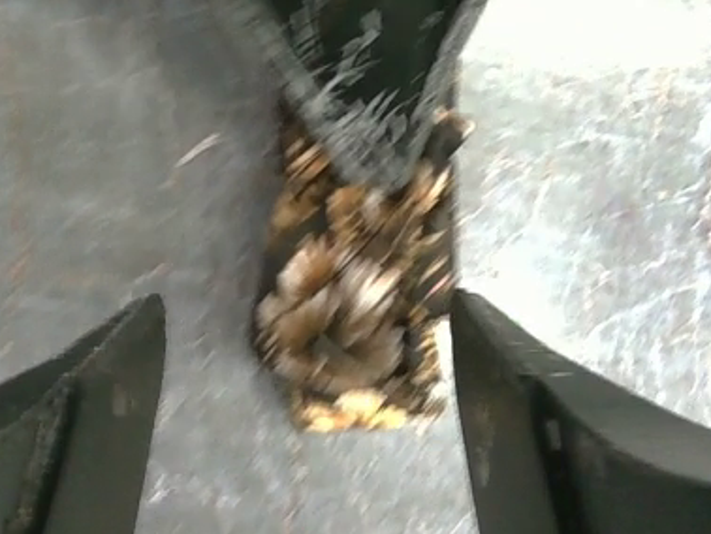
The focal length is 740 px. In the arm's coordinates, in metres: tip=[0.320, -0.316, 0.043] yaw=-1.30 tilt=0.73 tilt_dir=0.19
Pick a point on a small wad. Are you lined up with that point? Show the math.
Small wad: at (352, 322)
Going straight down, the gripper lands at: (305, 304)
Error right in the picture ≈ 0.010 m
Error up in the picture ≈ -0.003 m
Picture right, in the arm's axes = (cos(yaw), sin(yaw)) = (cos(-1.30), sin(-1.30)) = (0.267, -0.964)
Picture up, in the arm's axes = (-sin(yaw), cos(yaw)) = (0.964, 0.267)
Move = error right · picture right + error up · picture up = 0.010 · (0.267, -0.964) + (-0.003) · (0.964, 0.267) = (0.000, -0.010) m
Goal = tip + move = (0.320, -0.316) + (0.000, -0.010) = (0.320, -0.326) m
Distance to move = √(0.000² + (-0.010)²) = 0.010 m
Lined up (within 0.02 m)? 0.010 < 0.02, so yes
